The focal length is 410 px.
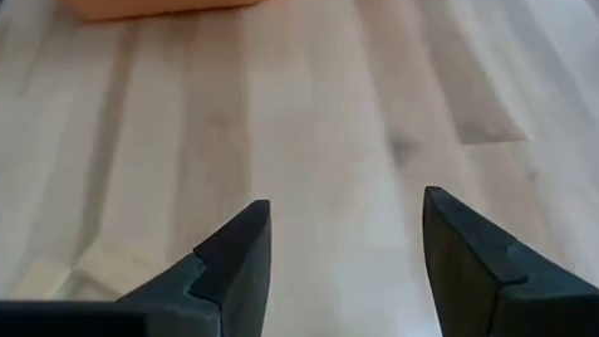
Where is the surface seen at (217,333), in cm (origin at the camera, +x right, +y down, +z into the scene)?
(-1.2, 2.5, 6.1)

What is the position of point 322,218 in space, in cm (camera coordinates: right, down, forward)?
(1.3, 2.8, 23.4)

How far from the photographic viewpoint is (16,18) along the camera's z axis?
350 mm

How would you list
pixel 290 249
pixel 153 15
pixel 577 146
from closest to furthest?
pixel 290 249 < pixel 577 146 < pixel 153 15

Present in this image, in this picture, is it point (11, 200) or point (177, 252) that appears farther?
point (11, 200)

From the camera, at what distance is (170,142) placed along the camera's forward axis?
26.8 cm

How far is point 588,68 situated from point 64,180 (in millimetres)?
356

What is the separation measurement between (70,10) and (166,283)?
37.2 centimetres

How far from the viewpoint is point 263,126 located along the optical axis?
0.270 m

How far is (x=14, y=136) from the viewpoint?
0.280 metres

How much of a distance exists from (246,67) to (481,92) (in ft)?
0.540

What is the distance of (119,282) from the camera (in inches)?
8.17

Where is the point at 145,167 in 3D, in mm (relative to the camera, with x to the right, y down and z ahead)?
(-99, -1, 259)

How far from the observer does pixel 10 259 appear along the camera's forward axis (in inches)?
9.14

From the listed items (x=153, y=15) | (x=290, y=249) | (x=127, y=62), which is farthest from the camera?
(x=153, y=15)

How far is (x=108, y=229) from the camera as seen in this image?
239mm

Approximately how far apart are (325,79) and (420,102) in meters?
0.066

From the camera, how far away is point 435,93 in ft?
0.900

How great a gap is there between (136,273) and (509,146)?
8.90 inches

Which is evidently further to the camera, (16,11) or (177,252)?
(16,11)

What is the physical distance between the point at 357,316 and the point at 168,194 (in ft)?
0.425

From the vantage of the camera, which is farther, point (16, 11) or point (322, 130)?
point (16, 11)

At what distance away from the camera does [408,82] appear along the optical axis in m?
0.281
